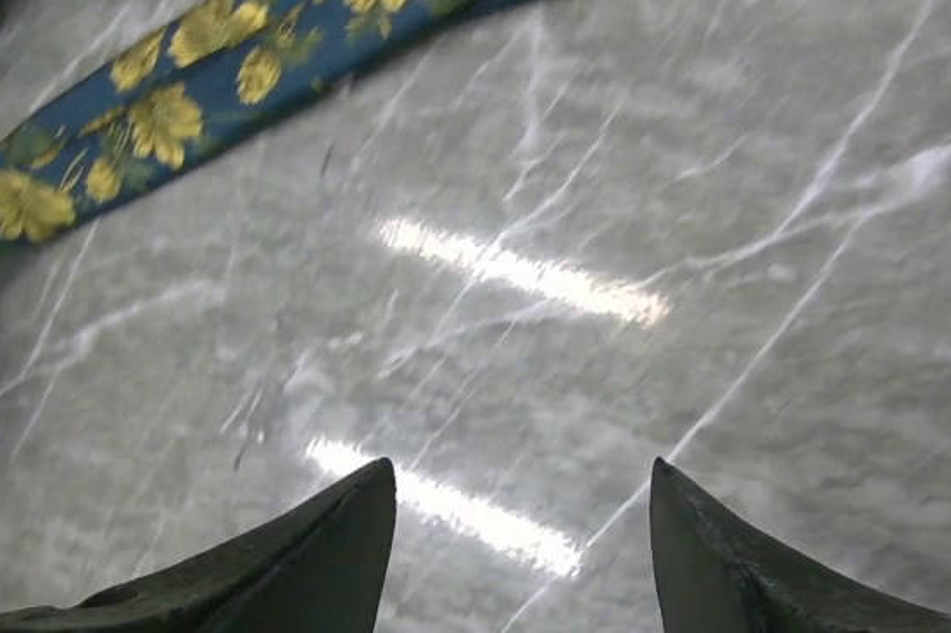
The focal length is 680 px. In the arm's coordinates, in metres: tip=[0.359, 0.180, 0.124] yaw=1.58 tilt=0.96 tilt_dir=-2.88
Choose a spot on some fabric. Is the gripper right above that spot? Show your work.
Fabric: pixel (263, 49)
Where the gripper would land: (630, 456)
Offset right in the picture ≈ -0.155 m
Offset up in the picture ≈ 0.173 m
Picture right, in the arm's axes = (cos(yaw), sin(yaw)) = (cos(1.58), sin(1.58)) = (-0.009, 1.000)
Picture up, in the arm's axes = (-sin(yaw), cos(yaw)) = (-1.000, -0.009)
Move = offset right · picture right + offset up · picture up = -0.155 · (-0.009, 1.000) + 0.173 · (-1.000, -0.009) = (-0.172, -0.157) m
Goal = tip + move = (0.359, 0.180) + (-0.172, -0.157) = (0.187, 0.023) m
Length of the move = √((-0.172)² + (-0.157)²) = 0.233 m
Lined up (within 0.02 m)? 0.233 ≥ 0.02, so no
